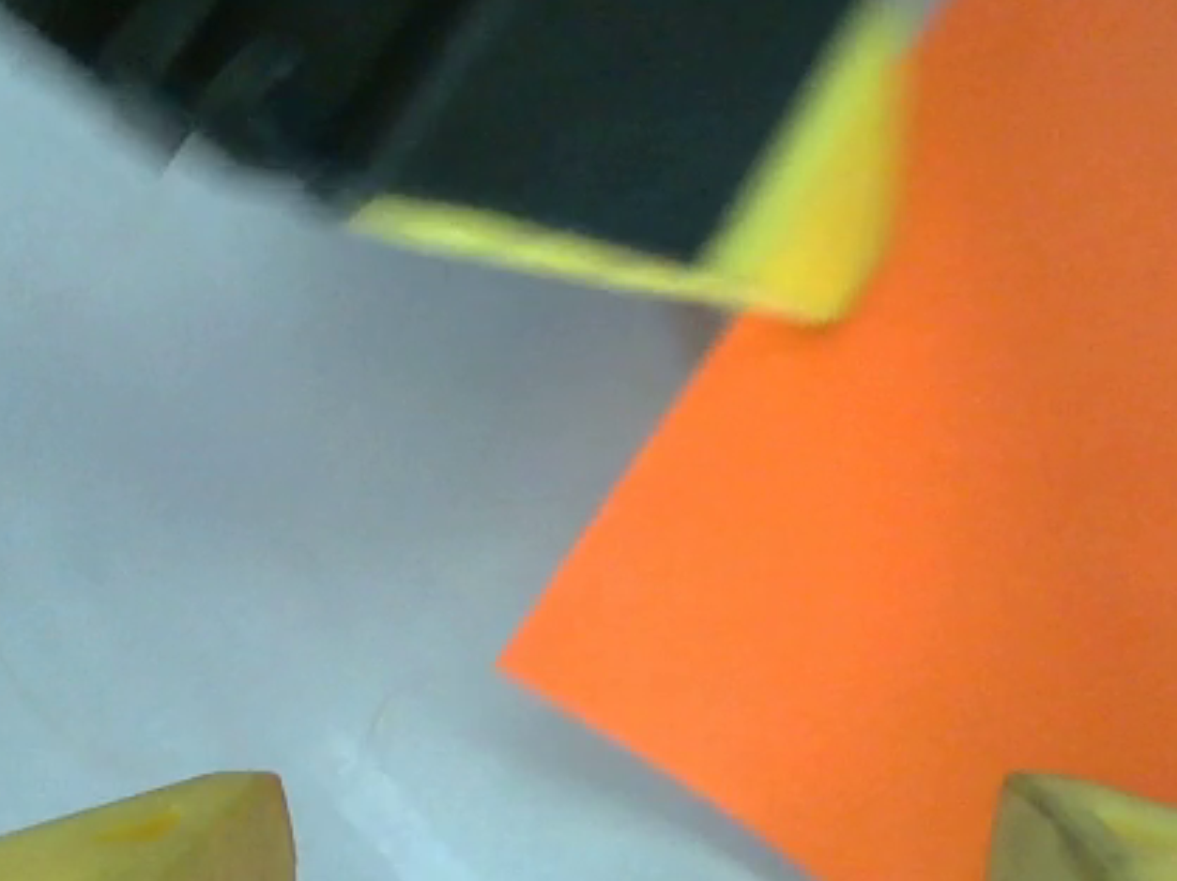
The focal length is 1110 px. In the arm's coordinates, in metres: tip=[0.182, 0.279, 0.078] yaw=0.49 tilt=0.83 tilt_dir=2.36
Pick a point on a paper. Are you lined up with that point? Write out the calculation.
Paper: pixel (1138, 409)
Going straight down, the gripper lands at: (767, 822)
Error right in the image ≈ 0.050 m
Error up in the image ≈ 0.051 m
Image right, in the arm's axes = (cos(yaw), sin(yaw)) = (cos(0.49), sin(0.49)) = (0.882, 0.471)
Image up, in the arm's axes = (-sin(yaw), cos(yaw)) = (-0.471, 0.882)
Move = error right × image right + error up × image up = 0.050 × (0.882, 0.471) + 0.051 × (-0.471, 0.882) = (0.020, 0.069) m
Target = tip + move = (0.182, 0.279) + (0.020, 0.069) = (0.202, 0.348) m
Length of the move = √(0.020² + 0.069²) = 0.072 m
Lined up (within 0.02 m)? 0.072 ≥ 0.02, so no
